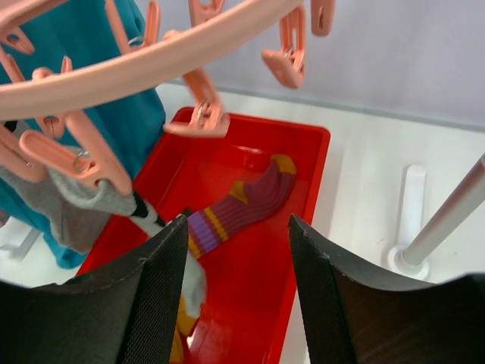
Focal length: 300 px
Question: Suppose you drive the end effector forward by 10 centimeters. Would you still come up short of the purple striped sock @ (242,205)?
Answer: yes

